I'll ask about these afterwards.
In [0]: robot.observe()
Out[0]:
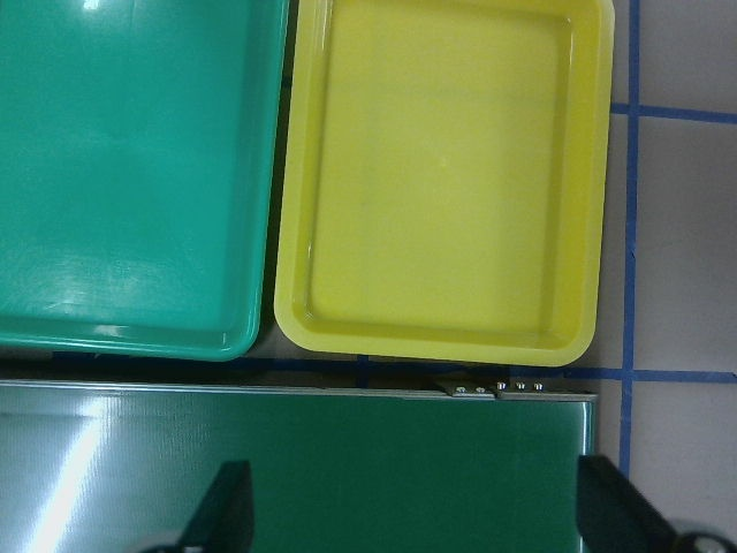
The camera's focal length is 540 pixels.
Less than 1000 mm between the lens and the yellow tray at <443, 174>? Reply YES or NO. YES
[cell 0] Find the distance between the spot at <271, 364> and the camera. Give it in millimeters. Approximately 443 mm
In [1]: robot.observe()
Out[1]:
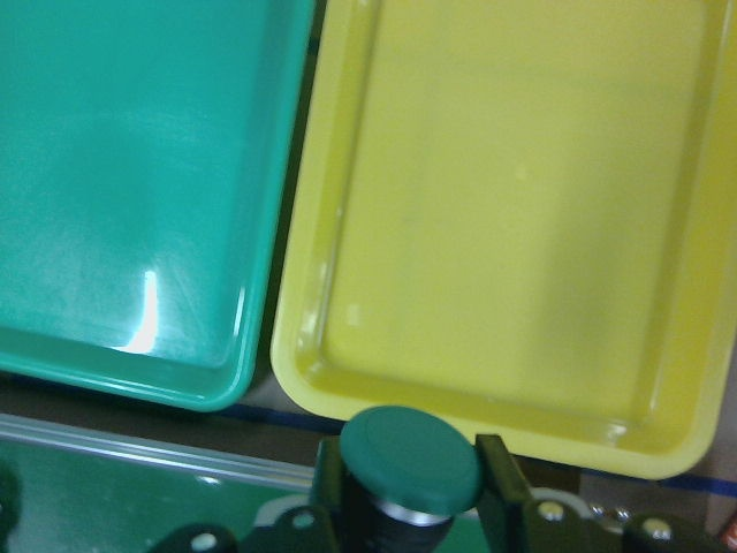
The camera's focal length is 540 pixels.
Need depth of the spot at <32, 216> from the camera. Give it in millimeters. Approximately 346 mm
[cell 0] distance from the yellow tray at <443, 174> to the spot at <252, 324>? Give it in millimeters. Approximately 203 mm
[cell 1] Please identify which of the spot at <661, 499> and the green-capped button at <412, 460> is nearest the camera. The green-capped button at <412, 460>
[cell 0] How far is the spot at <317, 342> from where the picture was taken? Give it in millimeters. Approximately 418 mm
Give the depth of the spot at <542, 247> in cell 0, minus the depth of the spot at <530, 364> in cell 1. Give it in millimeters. 128 mm
